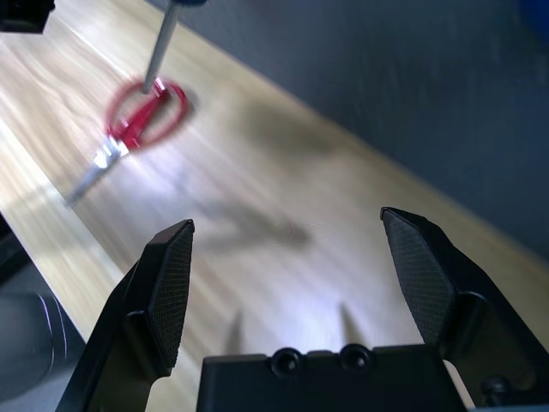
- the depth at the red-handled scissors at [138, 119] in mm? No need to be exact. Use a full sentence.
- The red-handled scissors at [138, 119] is at a depth of 365 mm.
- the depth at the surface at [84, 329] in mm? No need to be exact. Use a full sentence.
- The surface at [84, 329] is at a depth of 286 mm.
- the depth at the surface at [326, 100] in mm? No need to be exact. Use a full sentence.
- The surface at [326, 100] is at a depth of 344 mm.
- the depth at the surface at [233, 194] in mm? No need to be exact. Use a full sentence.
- The surface at [233, 194] is at a depth of 321 mm.
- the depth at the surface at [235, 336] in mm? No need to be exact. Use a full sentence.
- The surface at [235, 336] is at a depth of 270 mm.
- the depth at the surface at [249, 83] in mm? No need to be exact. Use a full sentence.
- The surface at [249, 83] is at a depth of 373 mm.
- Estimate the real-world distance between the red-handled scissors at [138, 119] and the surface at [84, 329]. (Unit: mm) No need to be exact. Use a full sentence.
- The direct distance between the red-handled scissors at [138, 119] and the surface at [84, 329] works out to 215 mm.
